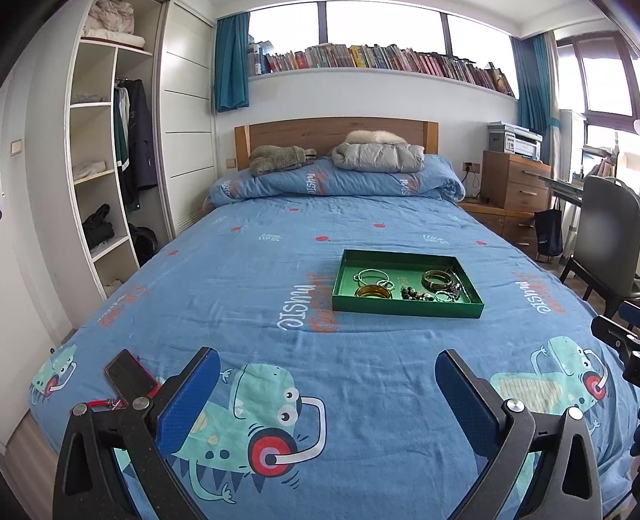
(1) Estimate, in the real 3D scene, the distance from pixel 286,380 to pixel 239,117. In m, please. Leave out the unit.
Solution: 2.05
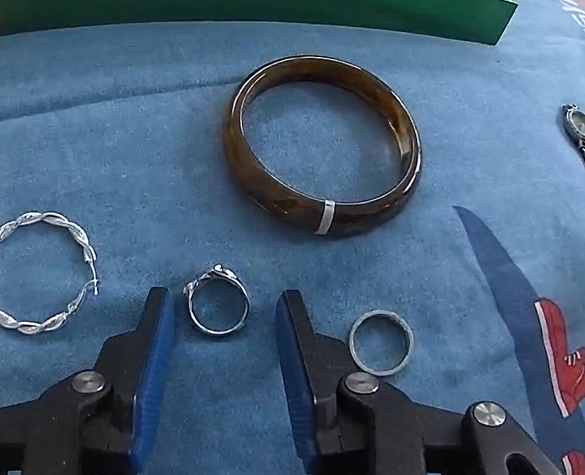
(2) Estimate, in the real 3D scene, the distance from pixel 558,40 to pixel 84,461. In m, please. Leave out the unit.
Solution: 0.38
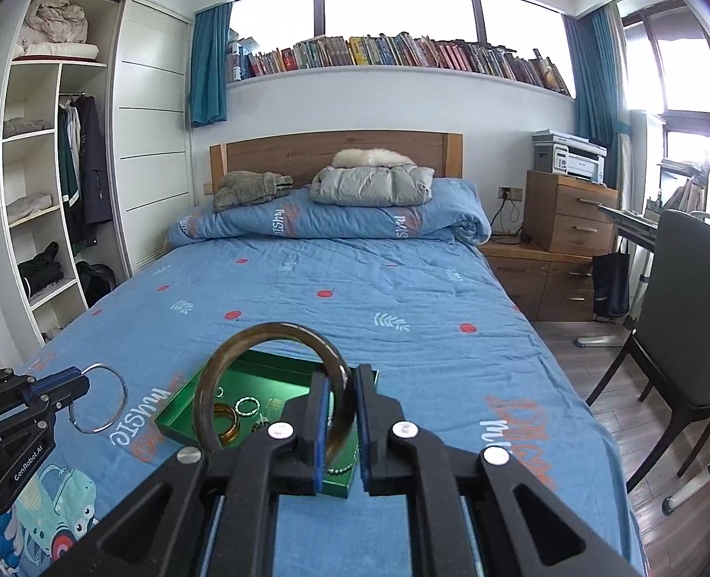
(3) Estimate, in the real 3D scene, the distance from pixel 300,169 to pixel 401,126. In m, please. Leave out the unit.
Solution: 0.66
